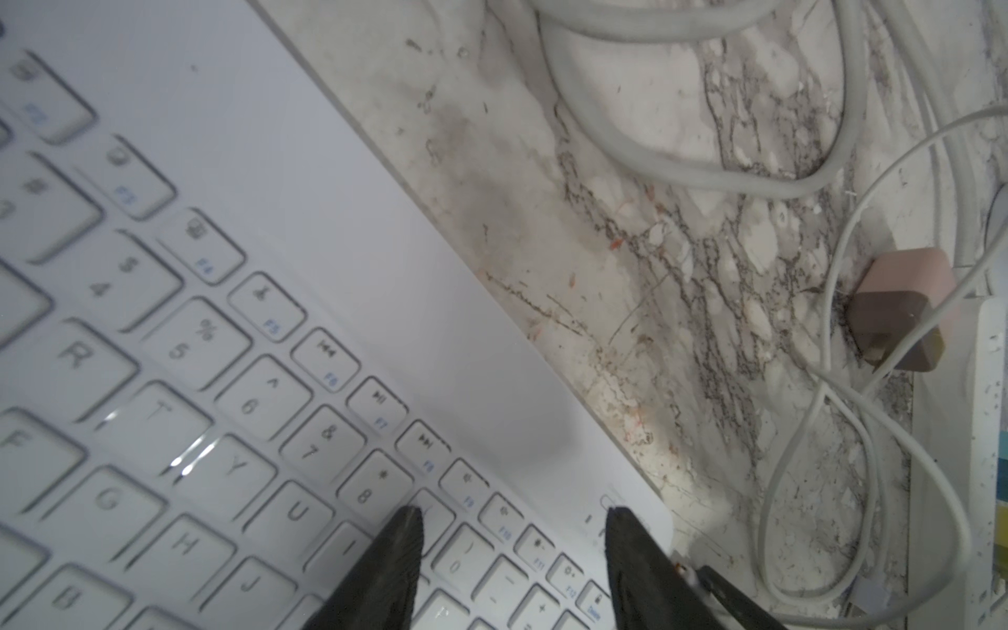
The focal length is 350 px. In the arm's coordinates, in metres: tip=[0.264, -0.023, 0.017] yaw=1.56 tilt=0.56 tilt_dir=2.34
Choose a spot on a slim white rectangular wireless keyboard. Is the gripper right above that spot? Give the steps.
Slim white rectangular wireless keyboard: pixel (338, 229)
Going straight down, the gripper lands at: (494, 499)
Offset right in the picture ≈ -0.039 m
Offset up in the picture ≈ 0.073 m
Picture right, in the arm's axes = (cos(yaw), sin(yaw)) = (cos(1.56), sin(1.56)) = (0.011, 1.000)
Picture up, in the arm's axes = (-sin(yaw), cos(yaw)) = (-1.000, 0.011)
Move = offset right × picture right + offset up × picture up = -0.039 × (0.011, 1.000) + 0.073 × (-1.000, 0.011) = (-0.073, -0.038) m
Target = tip + move = (0.264, -0.023) + (-0.073, -0.038) = (0.191, -0.061) m
Length of the move = √((-0.073)² + (-0.038)²) = 0.082 m
Lined up (within 0.02 m)? 0.082 ≥ 0.02, so no
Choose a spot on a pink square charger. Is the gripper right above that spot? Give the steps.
Pink square charger: pixel (901, 306)
Going straight down, the gripper lands at: (494, 499)
Offset right in the picture ≈ 0.202 m
Offset up in the picture ≈ 0.050 m
Picture right, in the arm's axes = (cos(yaw), sin(yaw)) = (cos(1.56), sin(1.56)) = (0.011, 1.000)
Picture up, in the arm's axes = (-sin(yaw), cos(yaw)) = (-1.000, 0.011)
Move = offset right × picture right + offset up × picture up = 0.202 × (0.011, 1.000) + 0.050 × (-1.000, 0.011) = (-0.048, 0.203) m
Target = tip + move = (0.264, -0.023) + (-0.048, 0.203) = (0.216, 0.180) m
Length of the move = √((-0.048)² + 0.203²) = 0.209 m
Lined up (within 0.02 m)? 0.209 ≥ 0.02, so no
